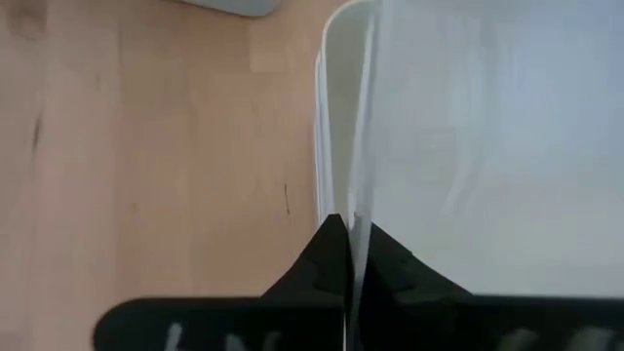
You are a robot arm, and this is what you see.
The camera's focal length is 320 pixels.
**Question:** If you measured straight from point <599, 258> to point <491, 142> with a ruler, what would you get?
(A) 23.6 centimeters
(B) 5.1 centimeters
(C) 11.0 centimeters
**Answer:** (C)

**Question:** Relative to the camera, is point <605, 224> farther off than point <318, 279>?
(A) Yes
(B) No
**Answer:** (A)

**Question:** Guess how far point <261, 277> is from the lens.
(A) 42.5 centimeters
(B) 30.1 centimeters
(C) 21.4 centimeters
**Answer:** (C)

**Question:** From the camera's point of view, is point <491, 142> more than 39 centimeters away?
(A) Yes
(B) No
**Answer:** (B)

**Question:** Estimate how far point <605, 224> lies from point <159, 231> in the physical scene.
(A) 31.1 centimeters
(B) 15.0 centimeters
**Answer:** (A)

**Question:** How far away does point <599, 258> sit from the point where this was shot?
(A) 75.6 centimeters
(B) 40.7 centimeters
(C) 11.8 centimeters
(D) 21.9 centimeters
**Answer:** (D)

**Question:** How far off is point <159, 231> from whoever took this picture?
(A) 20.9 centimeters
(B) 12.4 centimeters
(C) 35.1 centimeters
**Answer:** (A)

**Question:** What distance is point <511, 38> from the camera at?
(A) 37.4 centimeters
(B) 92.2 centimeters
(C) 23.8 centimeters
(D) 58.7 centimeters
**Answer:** (C)

